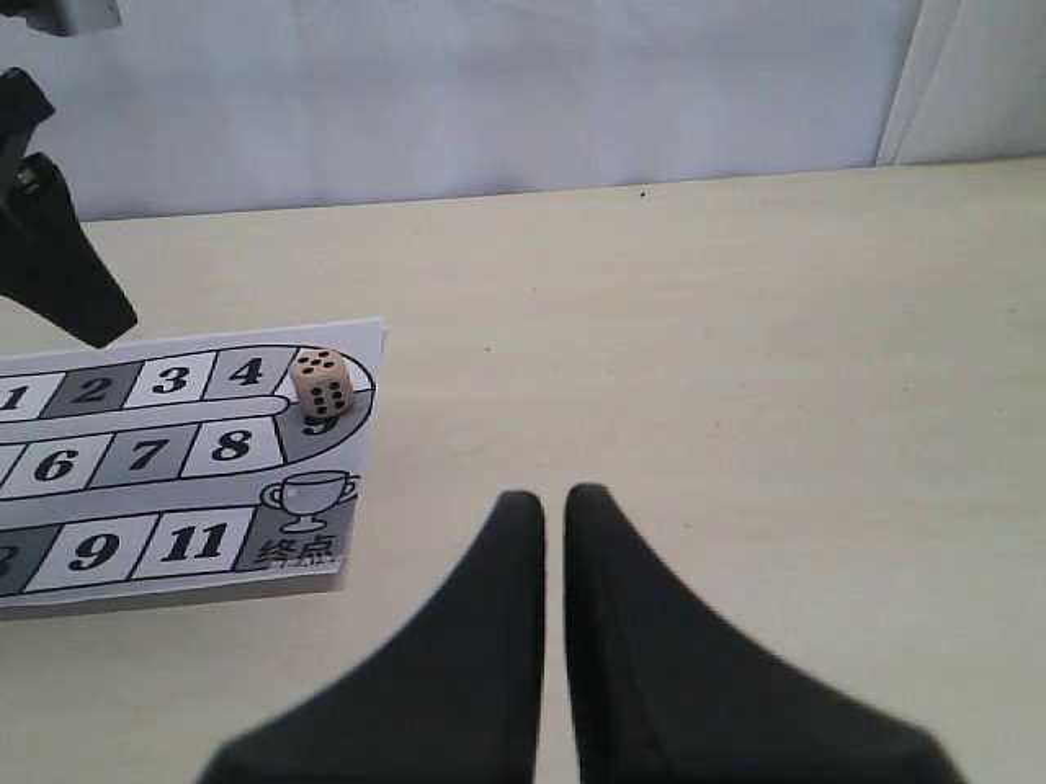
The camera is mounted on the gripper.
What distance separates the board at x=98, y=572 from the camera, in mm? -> 364 millimeters
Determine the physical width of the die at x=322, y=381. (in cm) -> 3.0 centimeters
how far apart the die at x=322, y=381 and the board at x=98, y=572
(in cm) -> 13.5 centimeters
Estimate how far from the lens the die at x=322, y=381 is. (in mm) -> 430 millimeters
